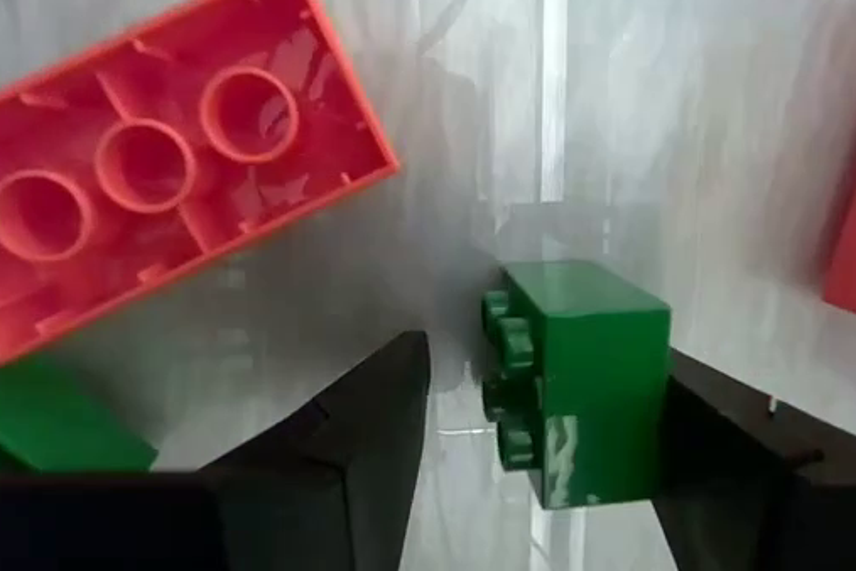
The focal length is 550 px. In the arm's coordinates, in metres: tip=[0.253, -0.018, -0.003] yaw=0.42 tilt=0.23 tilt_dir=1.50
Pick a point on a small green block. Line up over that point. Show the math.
Small green block: pixel (576, 377)
Where the gripper would land: (513, 360)
Offset right in the picture ≈ 0.002 m
Offset up in the picture ≈ 0.008 m (measured in the arm's xy plane; from this camera angle, the point appears below the landing spot)
Picture right, in the arm's axes = (cos(yaw), sin(yaw)) = (cos(0.42), sin(0.42)) = (0.913, 0.408)
Picture up, in the arm's axes = (-sin(yaw), cos(yaw)) = (-0.408, 0.913)
Move = offset right · picture right + offset up · picture up = 0.002 · (0.913, 0.408) + 0.008 · (-0.408, 0.913) = (-0.001, 0.008) m
Goal = tip + move = (0.253, -0.018) + (-0.001, 0.008) = (0.252, -0.010) m
Distance to move = √((-0.001)² + 0.008²) = 0.008 m
Lined up before moving (within 0.02 m)? 0.008 < 0.02, so yes
